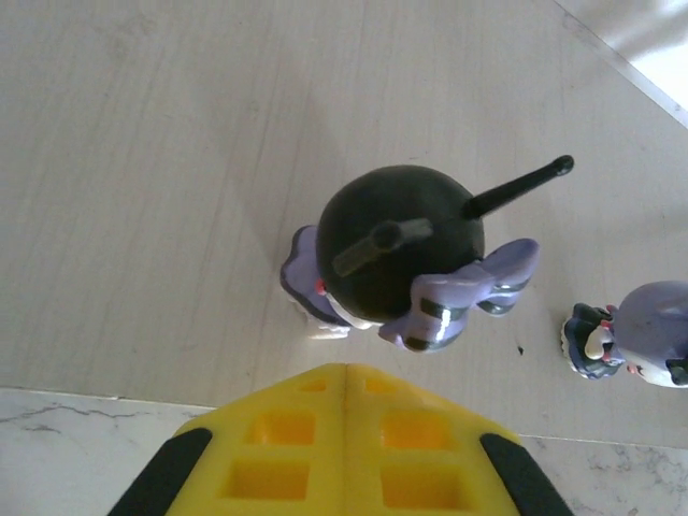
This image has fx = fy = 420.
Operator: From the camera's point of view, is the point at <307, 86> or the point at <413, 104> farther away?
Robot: Probably the point at <413, 104>.
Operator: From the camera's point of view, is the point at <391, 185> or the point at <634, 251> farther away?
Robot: Probably the point at <634, 251>.
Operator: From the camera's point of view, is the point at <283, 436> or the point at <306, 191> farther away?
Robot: Probably the point at <306, 191>.
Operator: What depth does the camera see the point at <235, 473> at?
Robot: Depth: 58 mm.
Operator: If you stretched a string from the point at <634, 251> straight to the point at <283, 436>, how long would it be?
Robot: That's roughly 207 mm.
